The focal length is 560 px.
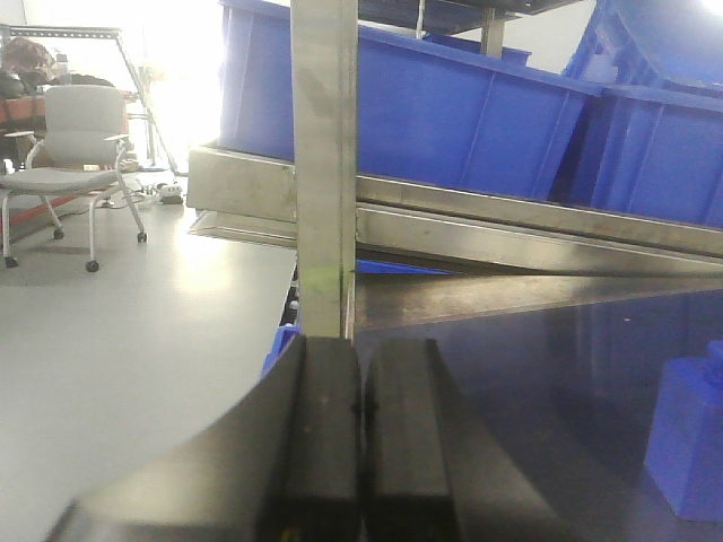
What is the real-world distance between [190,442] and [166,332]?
197.9 cm

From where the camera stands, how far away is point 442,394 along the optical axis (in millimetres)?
93

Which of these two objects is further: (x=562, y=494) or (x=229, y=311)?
(x=229, y=311)

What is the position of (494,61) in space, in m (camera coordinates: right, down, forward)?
(0.171, -0.218, 0.658)

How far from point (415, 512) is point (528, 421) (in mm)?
313

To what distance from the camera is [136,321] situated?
2.030 m

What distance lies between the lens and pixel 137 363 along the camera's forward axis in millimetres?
1746

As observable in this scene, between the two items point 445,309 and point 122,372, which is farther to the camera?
point 122,372

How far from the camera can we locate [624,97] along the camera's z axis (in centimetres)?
65.3

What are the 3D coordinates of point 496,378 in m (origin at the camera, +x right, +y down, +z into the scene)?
(0.107, 0.095, 0.405)

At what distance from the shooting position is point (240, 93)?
643 millimetres

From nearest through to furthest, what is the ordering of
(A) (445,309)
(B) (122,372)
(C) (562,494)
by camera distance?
(C) (562,494), (A) (445,309), (B) (122,372)

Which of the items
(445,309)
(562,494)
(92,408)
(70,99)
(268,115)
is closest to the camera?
(562,494)

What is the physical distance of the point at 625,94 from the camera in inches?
25.32

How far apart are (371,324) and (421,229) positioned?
15.2 centimetres

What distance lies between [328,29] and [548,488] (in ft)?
1.395

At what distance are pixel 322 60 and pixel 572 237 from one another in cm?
34.7

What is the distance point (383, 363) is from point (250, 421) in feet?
0.092

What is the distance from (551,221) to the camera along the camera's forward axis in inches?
25.76

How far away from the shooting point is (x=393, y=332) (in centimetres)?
48.4

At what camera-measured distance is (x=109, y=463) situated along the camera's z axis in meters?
1.323

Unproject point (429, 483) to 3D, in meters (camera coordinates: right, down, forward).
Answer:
(0.011, 0.031, 0.073)
